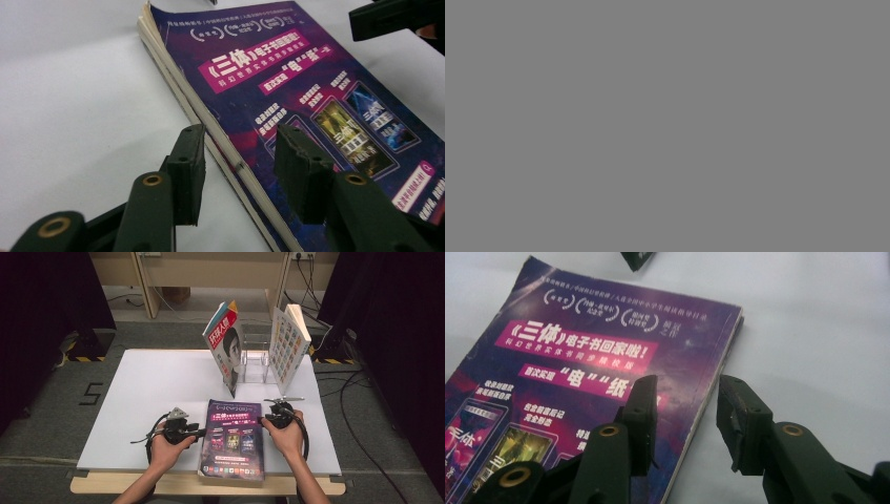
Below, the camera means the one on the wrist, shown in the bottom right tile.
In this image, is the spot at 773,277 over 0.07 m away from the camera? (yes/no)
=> yes
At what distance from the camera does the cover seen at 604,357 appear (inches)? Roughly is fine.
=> around 6 in
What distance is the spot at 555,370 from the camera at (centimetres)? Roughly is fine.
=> around 16 cm
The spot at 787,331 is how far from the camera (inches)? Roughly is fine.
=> around 6 in
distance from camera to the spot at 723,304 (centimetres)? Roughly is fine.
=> around 15 cm
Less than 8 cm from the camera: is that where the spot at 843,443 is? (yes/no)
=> no
